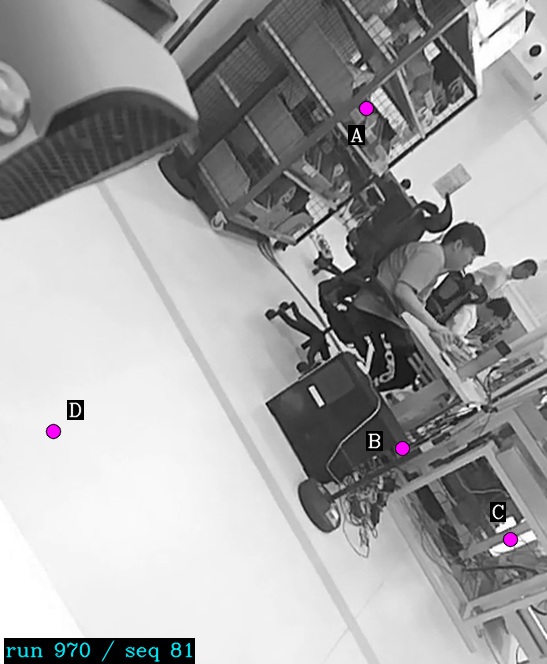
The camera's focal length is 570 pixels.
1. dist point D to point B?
Just about 5.8 ft.
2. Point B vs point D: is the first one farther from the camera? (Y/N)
Y
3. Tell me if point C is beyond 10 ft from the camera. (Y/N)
Y
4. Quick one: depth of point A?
It's roughly 12.3 ft from the lens.
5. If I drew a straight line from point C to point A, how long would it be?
I get 9.5 ft.
